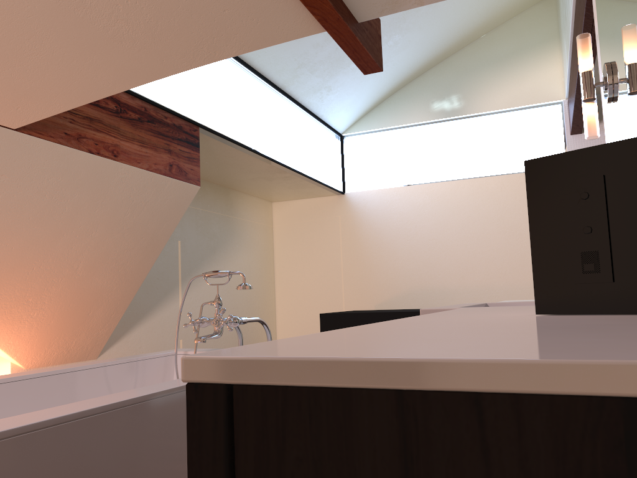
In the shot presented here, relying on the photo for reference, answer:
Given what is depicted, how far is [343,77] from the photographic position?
466 cm

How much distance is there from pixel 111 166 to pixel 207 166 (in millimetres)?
1628

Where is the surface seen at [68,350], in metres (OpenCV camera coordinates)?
(-1.43, 0.51, 3.15)

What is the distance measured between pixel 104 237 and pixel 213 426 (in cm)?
279

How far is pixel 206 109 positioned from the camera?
11.2ft

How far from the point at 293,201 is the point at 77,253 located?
314 cm

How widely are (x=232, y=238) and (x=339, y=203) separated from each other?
1155 mm

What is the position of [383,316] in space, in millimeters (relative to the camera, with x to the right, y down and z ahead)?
(480, 409, 4068)

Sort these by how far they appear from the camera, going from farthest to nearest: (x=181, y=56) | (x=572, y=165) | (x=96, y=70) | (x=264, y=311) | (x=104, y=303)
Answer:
(x=264, y=311) → (x=104, y=303) → (x=181, y=56) → (x=96, y=70) → (x=572, y=165)

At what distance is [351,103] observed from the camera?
5.11 meters

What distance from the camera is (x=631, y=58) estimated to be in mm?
1316

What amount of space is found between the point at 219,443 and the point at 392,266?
5.03 m

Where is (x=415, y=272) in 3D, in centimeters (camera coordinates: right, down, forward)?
(90, 10, 512)

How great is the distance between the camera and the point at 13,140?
6.94ft

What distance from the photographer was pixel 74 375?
6.70ft

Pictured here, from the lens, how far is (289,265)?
563 centimetres

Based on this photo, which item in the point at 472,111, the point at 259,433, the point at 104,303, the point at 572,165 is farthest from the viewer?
the point at 472,111

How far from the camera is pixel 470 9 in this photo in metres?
4.60

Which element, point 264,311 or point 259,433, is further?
point 264,311

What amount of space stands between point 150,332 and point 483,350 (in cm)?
390

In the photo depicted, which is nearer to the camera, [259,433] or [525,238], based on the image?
[259,433]

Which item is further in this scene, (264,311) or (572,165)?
(264,311)

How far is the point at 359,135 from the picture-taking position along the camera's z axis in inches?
216
